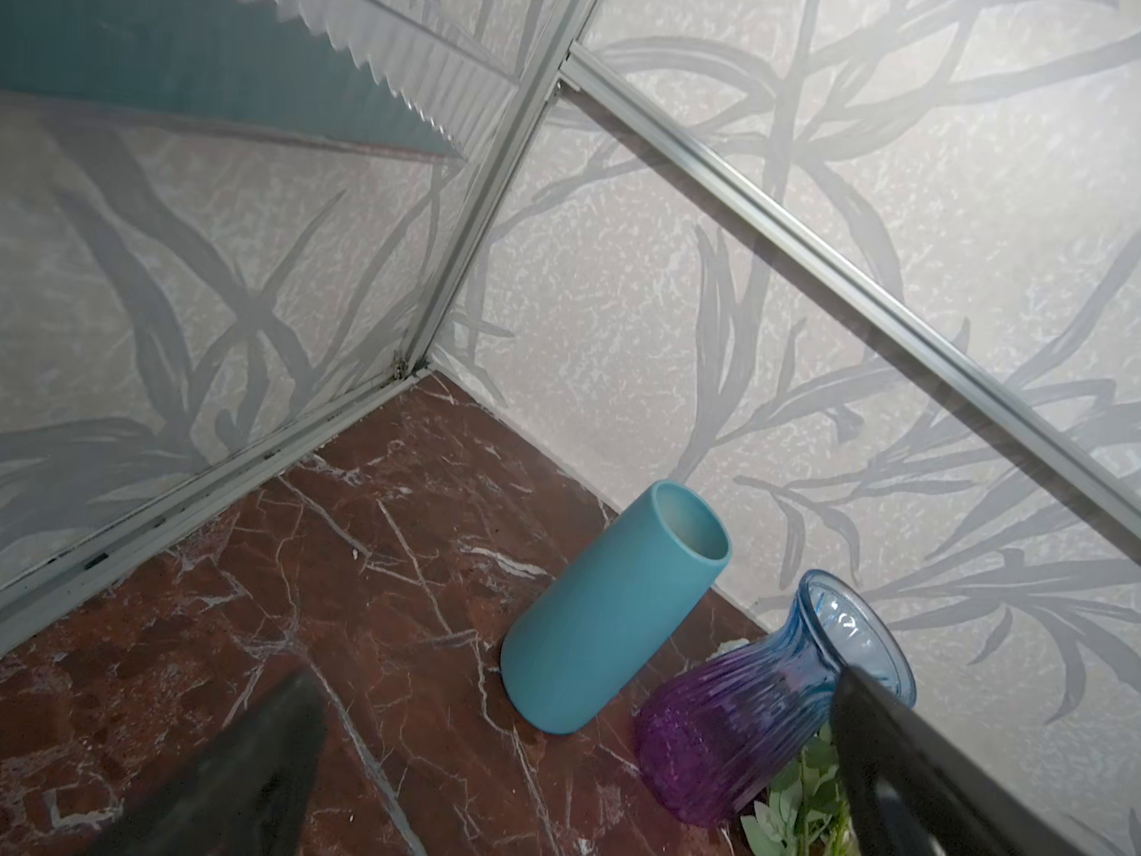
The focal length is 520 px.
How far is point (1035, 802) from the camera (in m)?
0.73
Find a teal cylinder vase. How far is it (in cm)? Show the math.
Position in the image: (589, 633)
Edges: (517, 709), (709, 508)
Size in pixels = √((709 - 517)² + (709 - 508)²) = 278 px
Actual size ≈ 21.9 cm
Distance = focal length · actual size / size in pixels = 520 · 21.9 / 278 = 41.0 cm
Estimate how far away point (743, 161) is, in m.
0.56
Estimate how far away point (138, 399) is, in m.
0.36
